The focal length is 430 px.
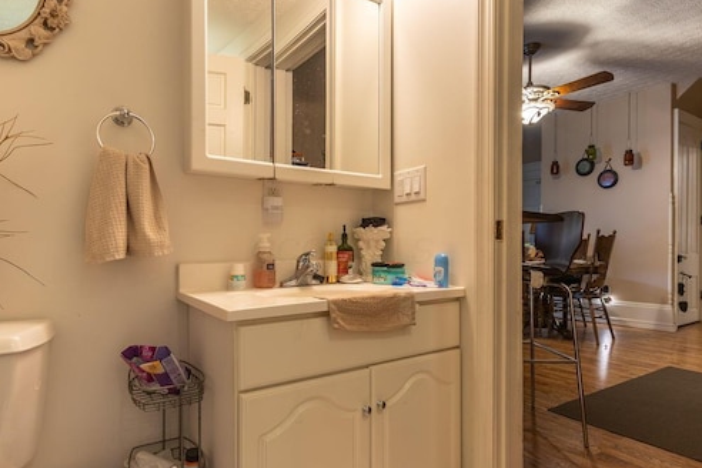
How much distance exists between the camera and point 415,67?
1.66 m

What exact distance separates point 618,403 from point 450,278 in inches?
69.7

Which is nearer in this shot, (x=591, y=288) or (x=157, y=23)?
(x=157, y=23)

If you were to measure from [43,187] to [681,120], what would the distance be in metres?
5.51

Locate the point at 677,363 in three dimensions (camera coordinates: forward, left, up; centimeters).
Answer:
(332, -248, -99)

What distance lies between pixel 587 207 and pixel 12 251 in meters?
5.47

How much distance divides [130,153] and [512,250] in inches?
49.1

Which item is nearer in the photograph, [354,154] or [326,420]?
[326,420]

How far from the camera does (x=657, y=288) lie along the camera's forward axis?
4.56 meters

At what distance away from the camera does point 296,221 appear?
5.47 feet

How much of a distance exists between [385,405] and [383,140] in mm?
1003

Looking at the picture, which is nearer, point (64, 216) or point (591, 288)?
point (64, 216)

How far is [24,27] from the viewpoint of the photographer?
1.22 m

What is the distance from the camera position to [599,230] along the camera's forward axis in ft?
16.4

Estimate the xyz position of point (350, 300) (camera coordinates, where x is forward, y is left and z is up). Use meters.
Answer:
(1.18, 0.00, -0.18)

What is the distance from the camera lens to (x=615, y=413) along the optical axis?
2.35 metres

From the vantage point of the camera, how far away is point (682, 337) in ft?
13.7

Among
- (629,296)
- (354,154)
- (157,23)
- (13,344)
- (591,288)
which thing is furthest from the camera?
(629,296)

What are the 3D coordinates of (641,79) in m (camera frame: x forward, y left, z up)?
(4.46, -2.90, 1.54)

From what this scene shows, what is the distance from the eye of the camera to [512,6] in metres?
1.42

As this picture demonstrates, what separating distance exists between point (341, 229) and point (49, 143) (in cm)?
102

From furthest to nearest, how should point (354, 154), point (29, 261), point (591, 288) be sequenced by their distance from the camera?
point (591, 288)
point (354, 154)
point (29, 261)

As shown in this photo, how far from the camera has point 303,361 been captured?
1127 mm
